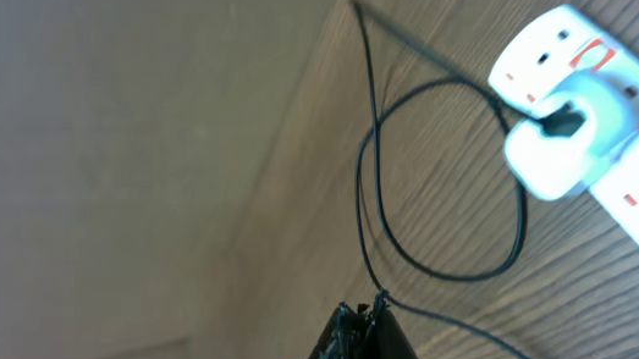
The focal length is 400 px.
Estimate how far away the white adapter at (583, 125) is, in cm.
20.9
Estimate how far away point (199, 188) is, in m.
0.647
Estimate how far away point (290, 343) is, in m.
0.609
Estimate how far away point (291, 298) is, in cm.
59.8
